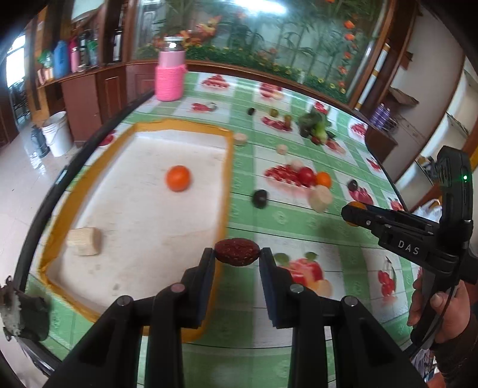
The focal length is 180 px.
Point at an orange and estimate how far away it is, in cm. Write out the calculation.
Pixel: (178, 177)
Edge pixels: (178, 165), (178, 191)
Size in pixels = 191 - 165 = 26 px
Physical size ≈ 3.4 cm
Depth = focal length × physical size / size in pixels = 180 × 3.4 / 26 = 23.5 cm
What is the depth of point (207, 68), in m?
0.954
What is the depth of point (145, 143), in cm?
28.5
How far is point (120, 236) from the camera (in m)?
0.181
